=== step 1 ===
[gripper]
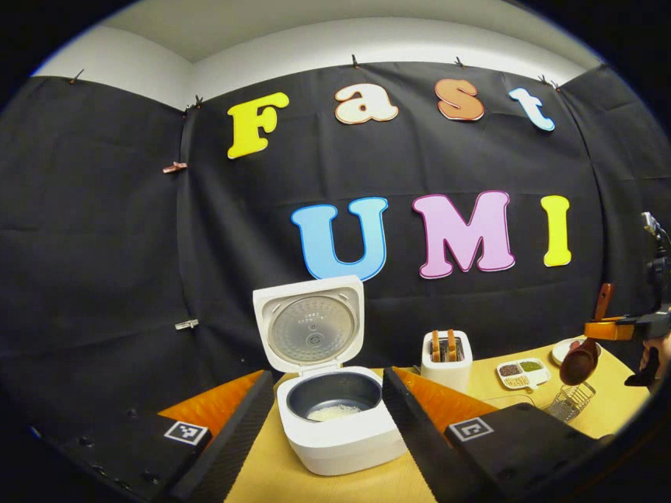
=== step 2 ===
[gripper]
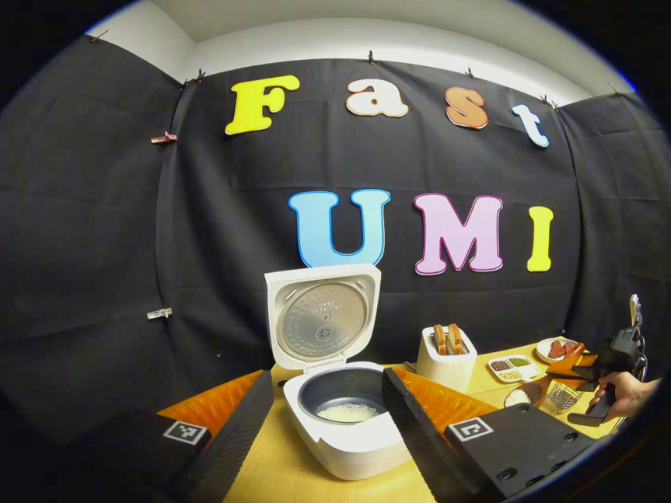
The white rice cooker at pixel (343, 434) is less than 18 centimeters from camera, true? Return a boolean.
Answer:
False
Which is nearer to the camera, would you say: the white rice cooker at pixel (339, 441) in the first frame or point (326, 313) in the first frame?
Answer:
From the camera's viewpoint, the closer of the white rice cooker at pixel (339, 441) in the first frame and point (326, 313) in the first frame is the white rice cooker at pixel (339, 441) in the first frame.
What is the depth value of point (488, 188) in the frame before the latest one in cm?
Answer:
The distance between the camera and point (488, 188) in the frame before the latest one comes out to 73.4 centimeters.
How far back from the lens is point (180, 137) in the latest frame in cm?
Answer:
The depth of point (180, 137) in the latest frame is 75.9 centimeters.
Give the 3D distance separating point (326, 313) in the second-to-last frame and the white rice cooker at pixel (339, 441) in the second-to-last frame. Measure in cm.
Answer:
Point (326, 313) in the second-to-last frame and the white rice cooker at pixel (339, 441) in the second-to-last frame are 31.6 centimeters apart.
